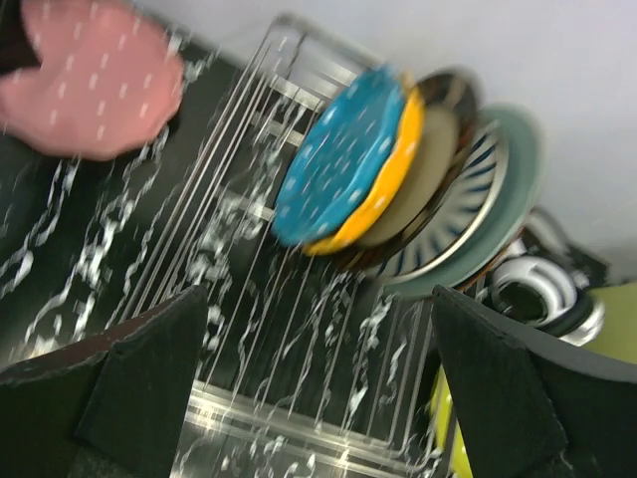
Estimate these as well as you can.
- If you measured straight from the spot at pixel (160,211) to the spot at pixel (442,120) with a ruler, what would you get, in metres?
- 0.306 metres
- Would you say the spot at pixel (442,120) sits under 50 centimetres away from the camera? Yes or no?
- Yes
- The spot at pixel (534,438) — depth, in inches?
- 3.1 inches
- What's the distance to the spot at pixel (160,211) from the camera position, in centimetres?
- 42.7 centimetres
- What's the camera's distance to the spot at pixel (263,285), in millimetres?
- 444 millimetres
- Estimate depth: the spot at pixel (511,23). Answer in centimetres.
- 35.6 centimetres
